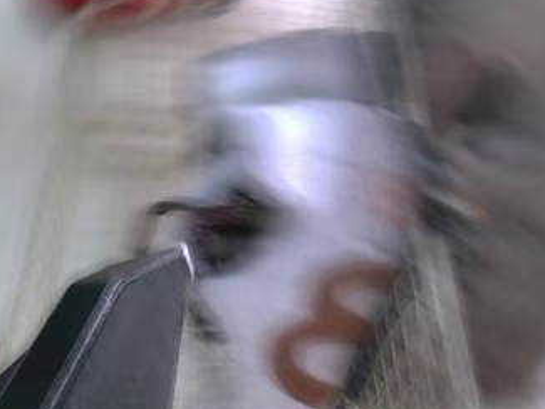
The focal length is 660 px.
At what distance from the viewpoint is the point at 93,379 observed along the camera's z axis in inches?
2.83

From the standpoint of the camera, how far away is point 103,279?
0.276 feet

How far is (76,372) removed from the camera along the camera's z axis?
69mm

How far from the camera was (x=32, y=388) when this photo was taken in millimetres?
67

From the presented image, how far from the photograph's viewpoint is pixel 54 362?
70mm

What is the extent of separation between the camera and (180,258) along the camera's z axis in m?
0.106

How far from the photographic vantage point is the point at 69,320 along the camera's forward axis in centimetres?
7.6

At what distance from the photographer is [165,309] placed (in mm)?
97
